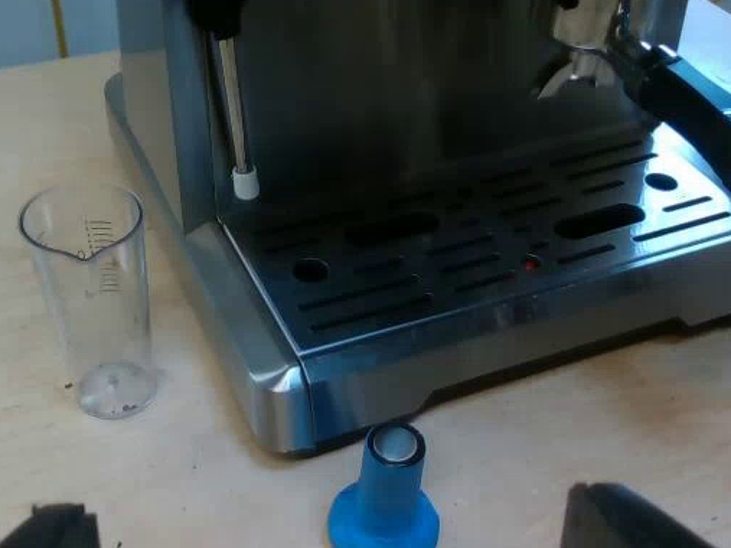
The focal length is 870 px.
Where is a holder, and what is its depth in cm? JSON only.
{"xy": [687, 104], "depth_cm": 37.5}
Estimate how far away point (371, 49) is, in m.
0.440
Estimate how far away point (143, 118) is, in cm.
49.6
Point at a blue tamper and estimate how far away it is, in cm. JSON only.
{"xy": [384, 508], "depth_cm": 36.7}
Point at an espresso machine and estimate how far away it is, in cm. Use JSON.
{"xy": [411, 212], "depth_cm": 48.5}
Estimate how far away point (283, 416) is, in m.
0.402
